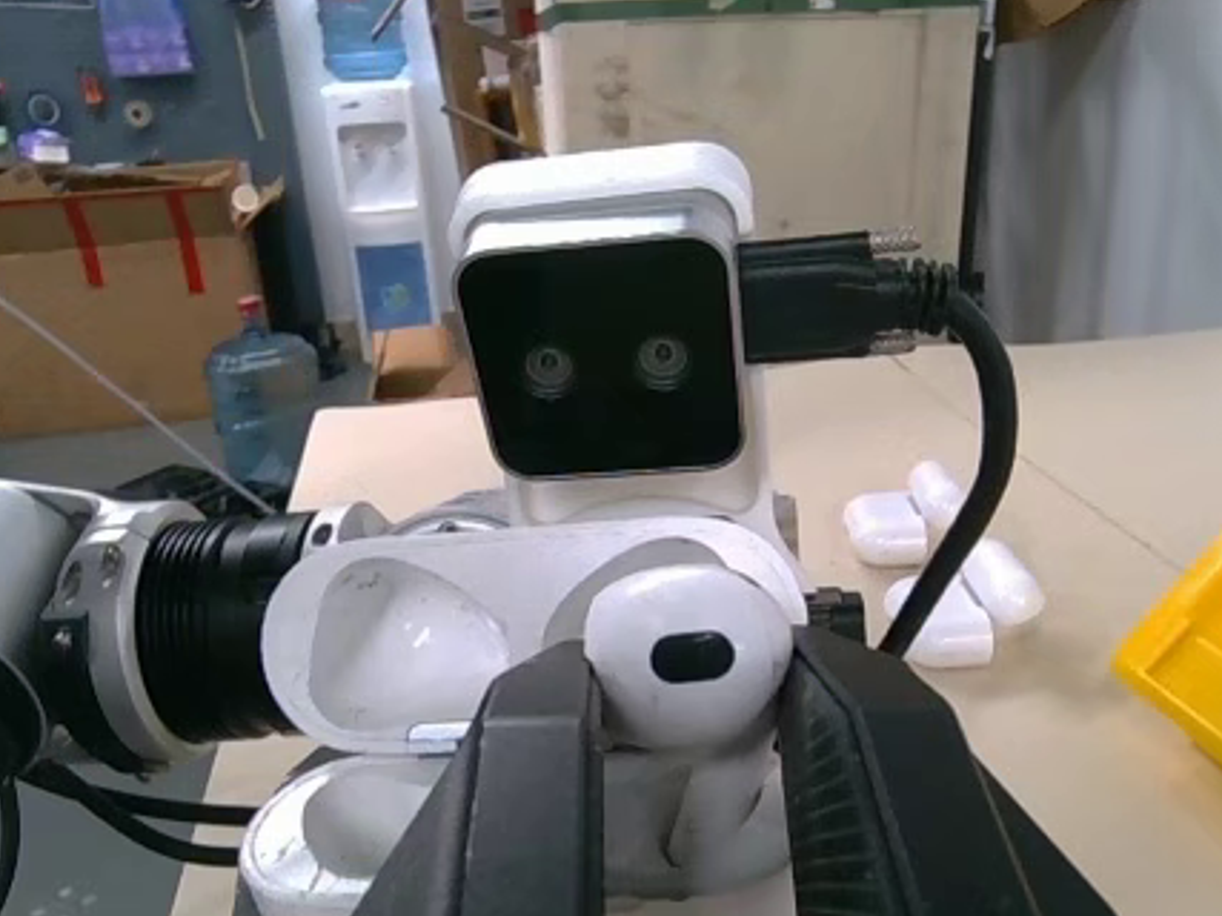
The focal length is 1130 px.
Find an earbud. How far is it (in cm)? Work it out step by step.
Pixel: (682, 656)
Endpoints: (588, 656), (791, 656)
Apparent size = 791 - 588 = 203 px
True size ≈ 1.8 cm
Distance = focal length × true size / apparent size = 1130 × 1.8 / 203 = 10.0 cm
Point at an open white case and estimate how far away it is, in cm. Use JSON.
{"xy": [396, 645], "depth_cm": 14.7}
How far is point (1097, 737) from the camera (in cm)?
36.6
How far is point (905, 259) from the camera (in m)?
0.162
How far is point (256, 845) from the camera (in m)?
0.118
